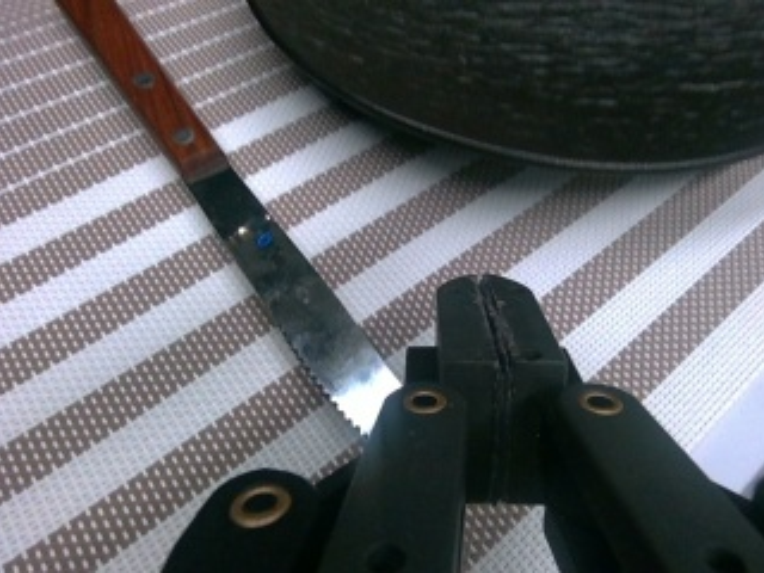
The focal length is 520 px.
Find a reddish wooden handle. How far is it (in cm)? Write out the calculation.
Location: (101, 22)
Opposite edges: (126, 94), (161, 69)
Apparent size = sqrt((161 - 126)^2 + (94 - 69)^2) = 43 px
Real size ≈ 1.3 cm
Distance from the camera = focal length * real size / apparent size = 520 * 1.3 / 43 = 15.7 cm
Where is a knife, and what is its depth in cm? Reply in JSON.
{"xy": [335, 349], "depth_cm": 12.1}
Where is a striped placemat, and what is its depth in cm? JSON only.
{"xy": [120, 387], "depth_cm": 11.5}
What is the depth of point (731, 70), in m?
0.163
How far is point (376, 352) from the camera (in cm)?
12.1
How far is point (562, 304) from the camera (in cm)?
13.2
